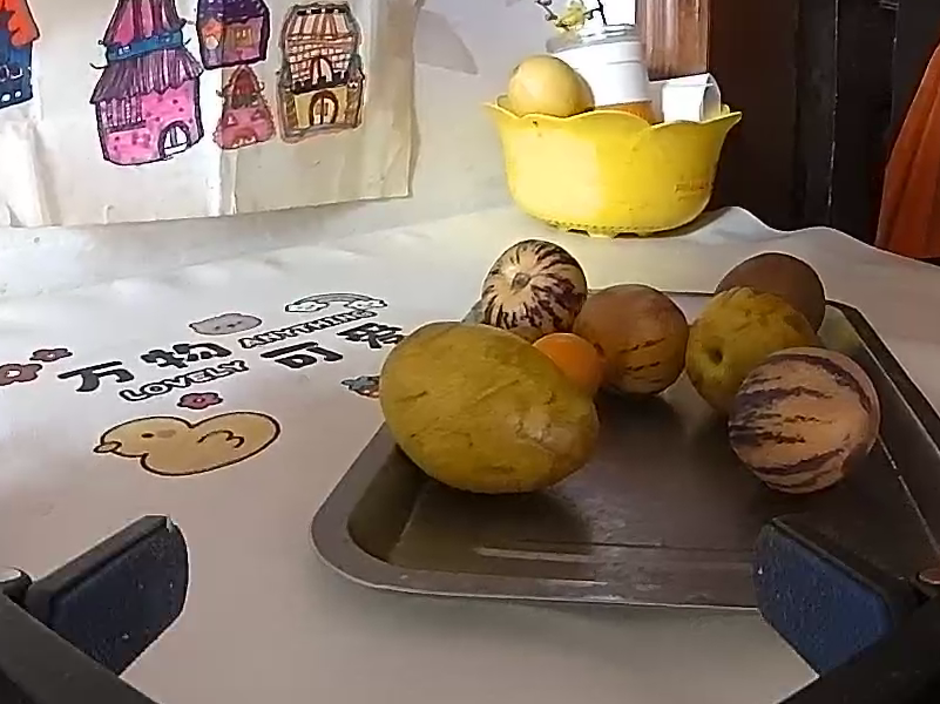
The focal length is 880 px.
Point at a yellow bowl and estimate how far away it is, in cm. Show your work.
Location: (607, 169)
Opposite edges: (505, 168), (714, 174)
Span in pixels = sqrt((714 - 505)^2 + (174 - 168)^2) = 209 px
Real span ≈ 16.3 cm
Distance = focal length * real span / span in pixels = 880 * 16.3 / 209 = 68.6 cm
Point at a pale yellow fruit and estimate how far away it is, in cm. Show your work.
Location: (548, 85)
Opposite edges: (507, 86), (588, 86)
Span in pixels = 588 - 507 = 81 px
Real span ≈ 6.0 cm
Distance = focal length * real span / span in pixels = 880 * 6.0 / 81 = 65.2 cm
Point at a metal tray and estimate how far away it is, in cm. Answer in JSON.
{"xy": [658, 523], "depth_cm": 26.3}
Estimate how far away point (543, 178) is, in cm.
66.5
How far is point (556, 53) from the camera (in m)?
0.662
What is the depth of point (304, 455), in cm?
31.0
